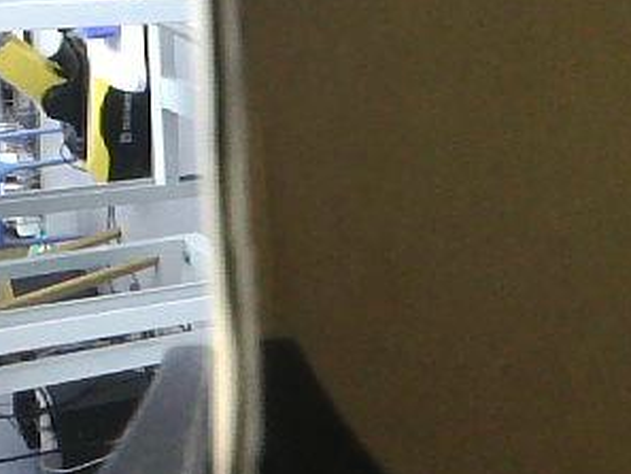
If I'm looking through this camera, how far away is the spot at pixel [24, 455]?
2639 mm

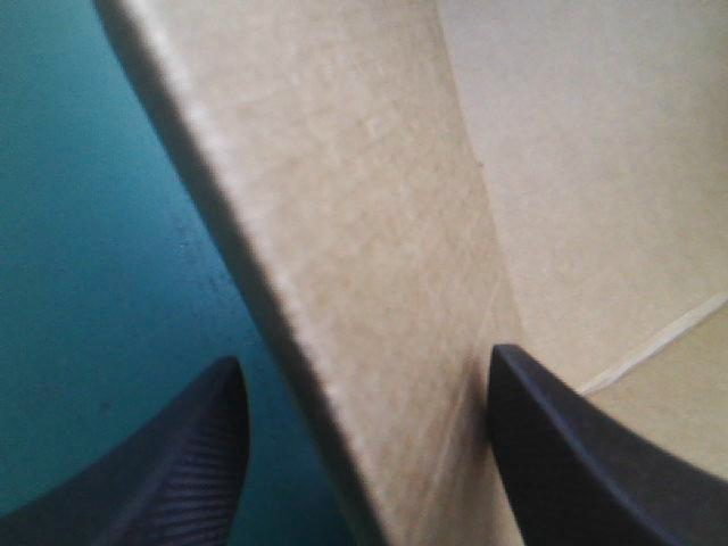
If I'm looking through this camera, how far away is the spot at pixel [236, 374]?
112 mm

